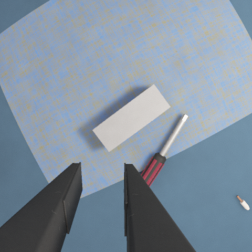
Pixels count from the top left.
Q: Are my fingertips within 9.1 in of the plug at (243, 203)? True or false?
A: False
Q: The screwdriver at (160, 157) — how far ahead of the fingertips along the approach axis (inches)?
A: Roughly 8 in
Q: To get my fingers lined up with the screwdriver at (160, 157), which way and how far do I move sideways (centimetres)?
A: Right: 7 cm
